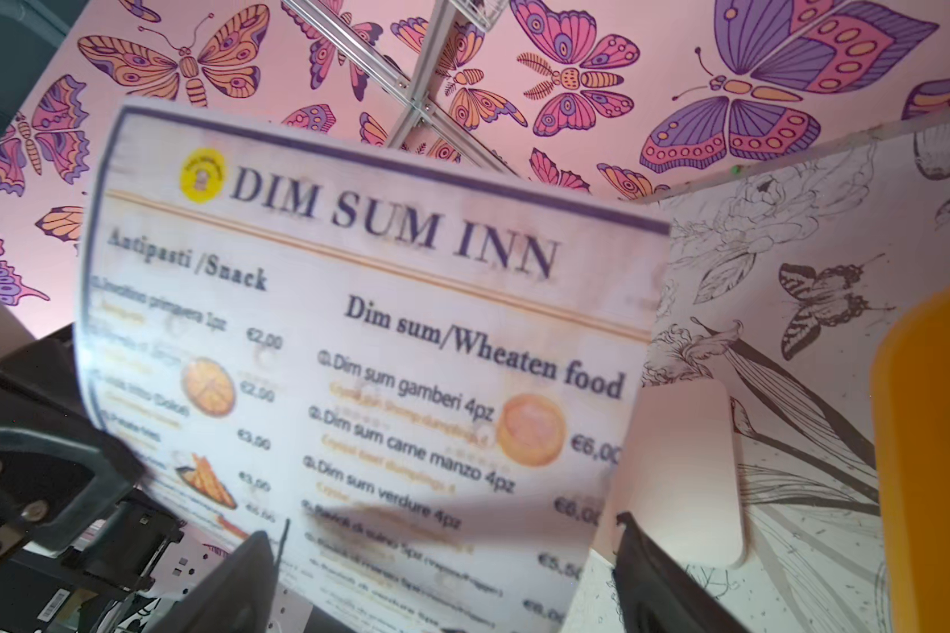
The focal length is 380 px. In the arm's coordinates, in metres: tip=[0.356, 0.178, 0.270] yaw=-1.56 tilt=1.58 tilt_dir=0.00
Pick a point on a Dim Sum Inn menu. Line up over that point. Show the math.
Dim Sum Inn menu: pixel (362, 325)
Going straight down, the gripper lands at: (444, 554)
Gap right in the image ≈ 0.031 m (measured in the arm's xy plane; from this camera angle, the point appears left of the landing spot)
Gap up in the image ≈ 0.011 m
Image right, in the arm's axes = (cos(yaw), sin(yaw)) = (cos(-1.56), sin(-1.56)) = (0.011, -1.000)
Image up, in the arm's axes = (-sin(yaw), cos(yaw)) = (1.000, 0.011)
Move = gap right × image right + gap up × image up = 0.031 × (0.011, -1.000) + 0.011 × (1.000, 0.011) = (0.011, -0.031) m
Goal = tip + move = (0.356, 0.178) + (0.011, -0.031) = (0.367, 0.147) m
Length of the move = √(0.011² + (-0.031)²) = 0.033 m
Lined up before the move (within 0.02 m)? 0.033 ≥ 0.02, so no
